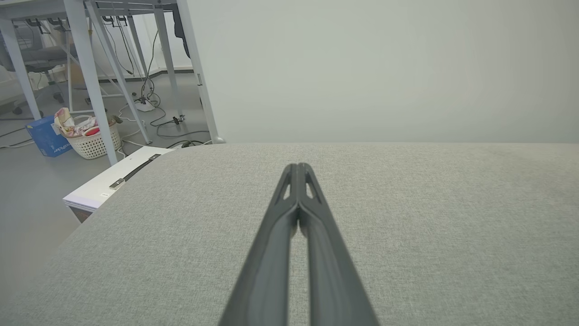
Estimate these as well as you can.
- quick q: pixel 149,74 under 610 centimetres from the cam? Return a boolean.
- true
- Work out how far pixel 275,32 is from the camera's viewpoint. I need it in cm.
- about 56.0 centimetres
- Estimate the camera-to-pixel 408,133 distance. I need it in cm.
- about 65.5 centimetres
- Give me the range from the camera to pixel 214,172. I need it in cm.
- about 38.5 centimetres
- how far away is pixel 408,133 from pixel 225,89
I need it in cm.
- about 56.7 centimetres
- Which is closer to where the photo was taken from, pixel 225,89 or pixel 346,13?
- pixel 346,13
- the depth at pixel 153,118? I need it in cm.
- about 163.7 centimetres
